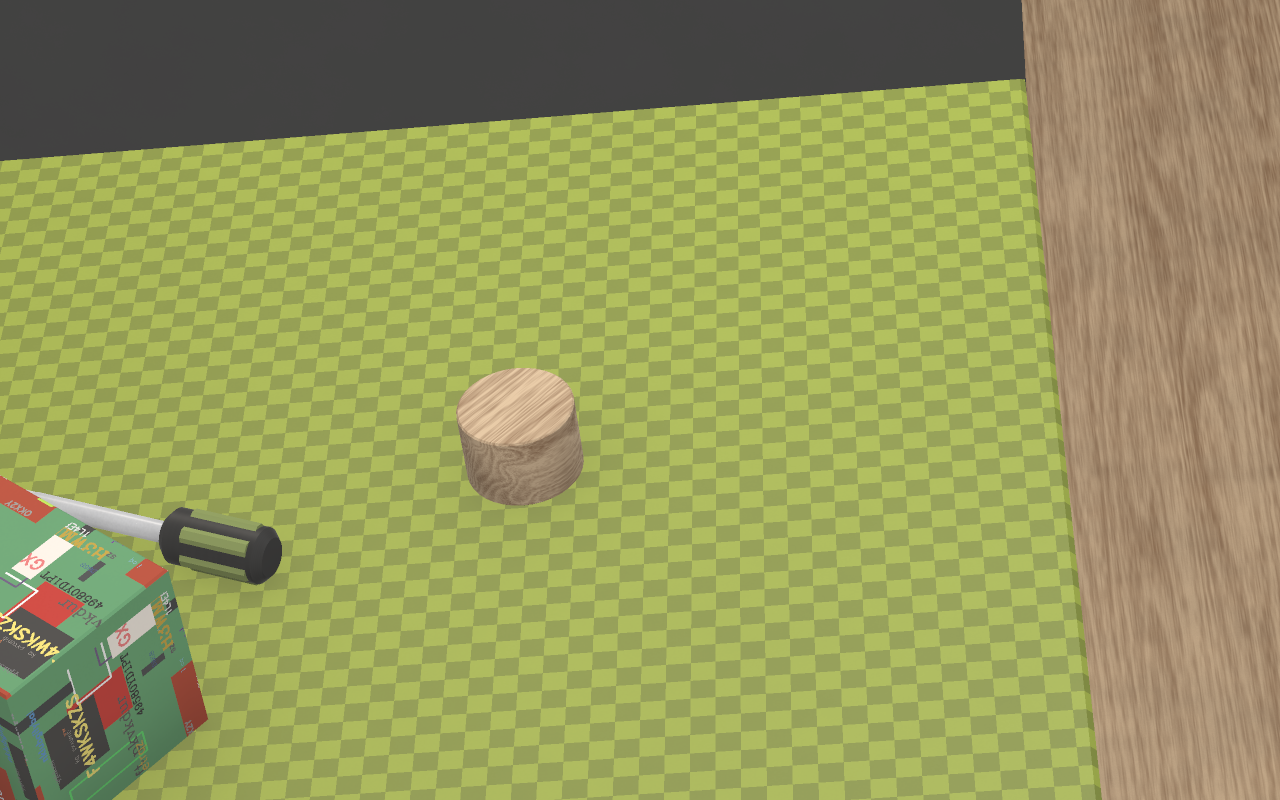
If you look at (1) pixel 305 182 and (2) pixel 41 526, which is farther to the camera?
(1) pixel 305 182

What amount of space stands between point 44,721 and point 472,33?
2.343 ft

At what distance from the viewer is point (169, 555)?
1253mm

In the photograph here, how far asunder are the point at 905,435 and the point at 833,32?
1.797 ft

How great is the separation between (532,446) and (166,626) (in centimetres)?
15.1

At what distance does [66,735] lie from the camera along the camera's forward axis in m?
1.153

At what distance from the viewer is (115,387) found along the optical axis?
52.85 inches

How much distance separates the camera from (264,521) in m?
1.277

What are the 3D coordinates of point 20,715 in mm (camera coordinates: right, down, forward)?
(-192, 98, 1132)

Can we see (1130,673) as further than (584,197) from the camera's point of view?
Yes

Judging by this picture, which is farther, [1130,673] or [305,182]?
[1130,673]

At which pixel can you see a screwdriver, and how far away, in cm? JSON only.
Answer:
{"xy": [192, 538], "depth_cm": 124.6}

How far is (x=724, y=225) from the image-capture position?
1375mm

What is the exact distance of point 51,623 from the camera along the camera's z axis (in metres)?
1.147

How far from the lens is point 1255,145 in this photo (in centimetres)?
273.1

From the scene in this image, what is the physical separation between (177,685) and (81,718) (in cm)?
4.1

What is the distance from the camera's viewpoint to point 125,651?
3.804 feet

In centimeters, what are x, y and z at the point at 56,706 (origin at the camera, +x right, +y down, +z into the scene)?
(-18.2, 9.6, 114.4)
